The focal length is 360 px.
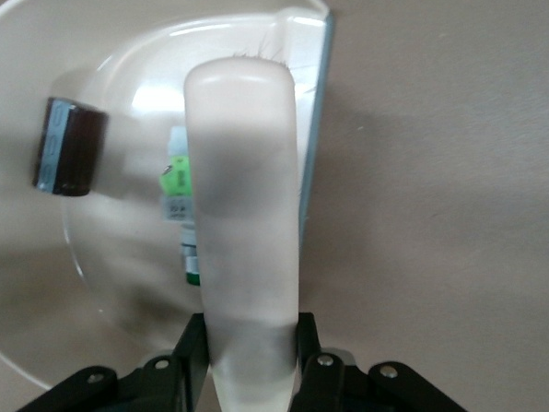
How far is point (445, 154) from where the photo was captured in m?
0.17

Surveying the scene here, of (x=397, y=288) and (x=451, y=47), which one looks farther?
(x=397, y=288)

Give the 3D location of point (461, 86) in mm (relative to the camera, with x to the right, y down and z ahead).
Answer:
(89, -57, 167)

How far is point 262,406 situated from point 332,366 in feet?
0.16

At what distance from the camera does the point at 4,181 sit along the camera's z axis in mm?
197

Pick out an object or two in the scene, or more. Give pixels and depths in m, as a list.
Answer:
- beige brush (246, 210): 0.125 m

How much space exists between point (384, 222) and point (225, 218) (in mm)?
94

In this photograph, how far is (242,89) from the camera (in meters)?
0.12

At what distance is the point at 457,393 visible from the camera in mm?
187

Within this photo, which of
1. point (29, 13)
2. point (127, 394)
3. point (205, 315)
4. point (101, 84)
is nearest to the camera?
point (127, 394)

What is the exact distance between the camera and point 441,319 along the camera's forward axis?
184mm

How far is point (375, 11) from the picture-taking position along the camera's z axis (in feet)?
0.56

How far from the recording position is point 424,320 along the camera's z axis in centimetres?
18.6

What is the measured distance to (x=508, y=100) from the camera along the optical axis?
0.16 metres

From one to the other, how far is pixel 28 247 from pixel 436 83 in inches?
9.55

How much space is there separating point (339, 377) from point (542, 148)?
0.14 metres

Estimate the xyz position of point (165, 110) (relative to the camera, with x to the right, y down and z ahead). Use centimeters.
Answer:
(-6.2, -5.4, 20.1)

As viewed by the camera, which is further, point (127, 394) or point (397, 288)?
point (397, 288)
